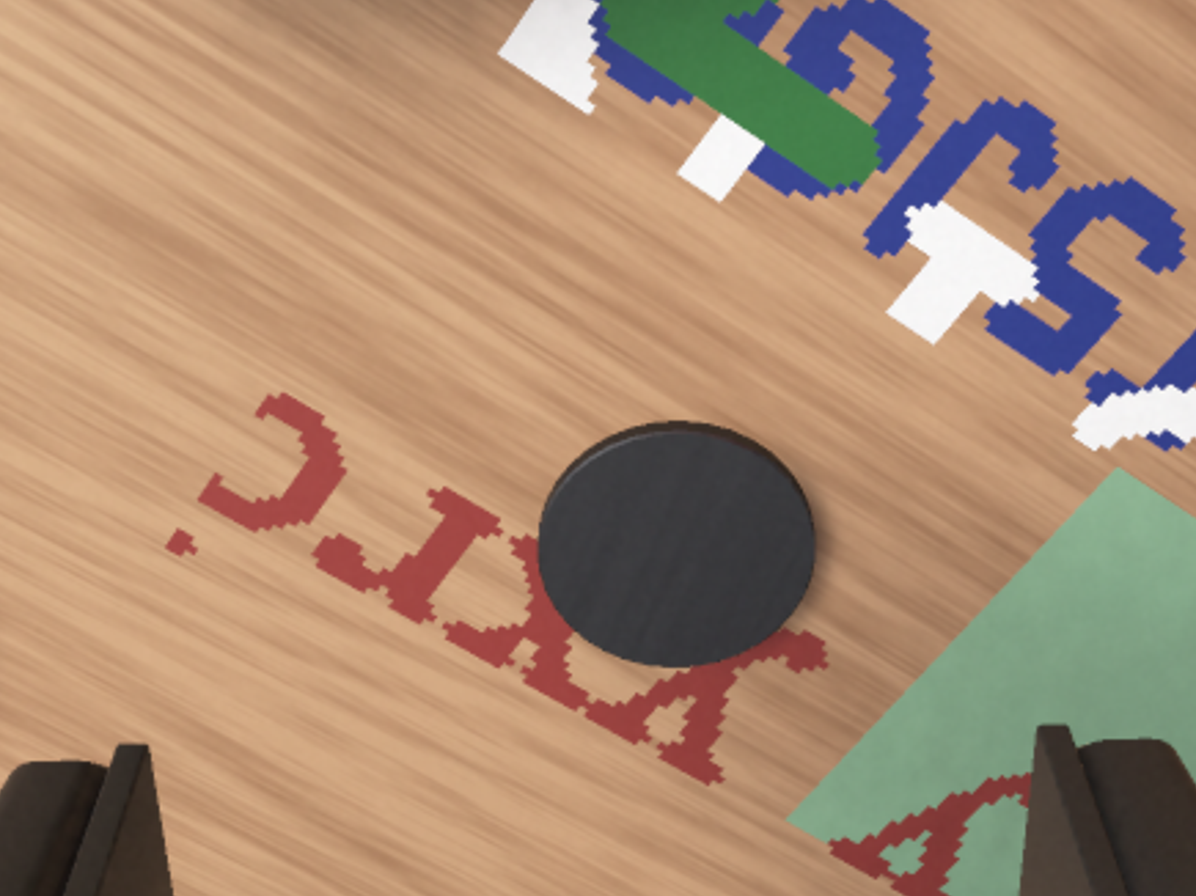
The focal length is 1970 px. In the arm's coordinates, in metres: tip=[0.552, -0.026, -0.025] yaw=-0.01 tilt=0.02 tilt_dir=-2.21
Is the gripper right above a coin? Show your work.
Coin: pixel (677, 545)
Where the gripper would land: (606, 325)
Offset right in the image ≈ 0.005 m
Offset up in the image ≈ -0.018 m
Image right, in the arm's axes = (cos(yaw), sin(yaw)) = (cos(-0.01), sin(-0.01)) = (1.000, -0.010)
Image up, in the arm's axes = (-sin(yaw), cos(yaw)) = (0.010, 1.000)
Move = offset right × image right + offset up × image up = 0.005 × (1.000, -0.010) + (-0.018) × (0.010, 1.000) = (0.005, -0.018) m
Goal = tip + move = (0.552, -0.026) + (0.005, -0.018) = (0.557, -0.044) m
Distance to move = √(0.005² + (-0.018)²) = 0.019 m
Lined up (within 0.02 m)? 0.019 < 0.02, so yes
